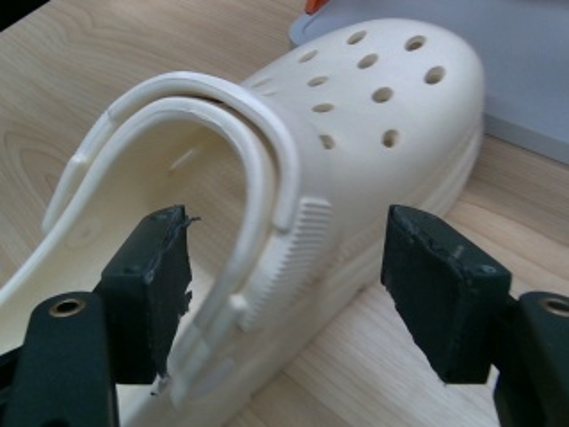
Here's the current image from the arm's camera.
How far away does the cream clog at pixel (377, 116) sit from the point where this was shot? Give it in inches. Depth: 5.8 in.
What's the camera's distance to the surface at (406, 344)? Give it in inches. About 6.3 in.
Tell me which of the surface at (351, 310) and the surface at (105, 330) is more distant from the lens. The surface at (351, 310) is farther.
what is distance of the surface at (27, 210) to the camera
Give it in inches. That's 8.8 in.
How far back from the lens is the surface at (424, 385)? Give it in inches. The depth is 5.9 in.
